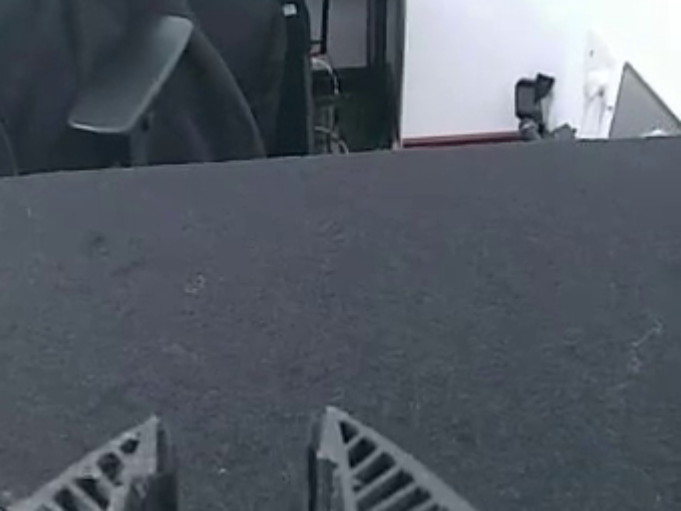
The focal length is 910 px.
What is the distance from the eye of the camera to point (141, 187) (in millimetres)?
416

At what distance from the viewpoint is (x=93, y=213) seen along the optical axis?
1.306 feet

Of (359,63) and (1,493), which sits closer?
(1,493)

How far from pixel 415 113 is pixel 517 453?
51.19 inches

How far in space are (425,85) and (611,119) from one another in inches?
15.73

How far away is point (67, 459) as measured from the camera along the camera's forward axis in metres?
0.285

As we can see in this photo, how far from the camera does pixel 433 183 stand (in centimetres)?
41.2

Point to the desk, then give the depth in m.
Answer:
[573, 289], 0.352 m

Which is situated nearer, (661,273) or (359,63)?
(661,273)

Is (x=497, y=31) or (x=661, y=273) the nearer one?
(x=661, y=273)

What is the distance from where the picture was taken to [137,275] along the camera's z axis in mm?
363

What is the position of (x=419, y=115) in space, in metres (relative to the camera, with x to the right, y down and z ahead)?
(0.129, -0.232, 1.551)

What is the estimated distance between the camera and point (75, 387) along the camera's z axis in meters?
0.311

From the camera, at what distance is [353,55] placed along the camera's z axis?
161.7 cm

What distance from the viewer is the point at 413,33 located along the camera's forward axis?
1.472m

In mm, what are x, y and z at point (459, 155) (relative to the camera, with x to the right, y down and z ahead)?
(54, -46, 430)

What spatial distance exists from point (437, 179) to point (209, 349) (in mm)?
143

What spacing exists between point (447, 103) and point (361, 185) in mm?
1147
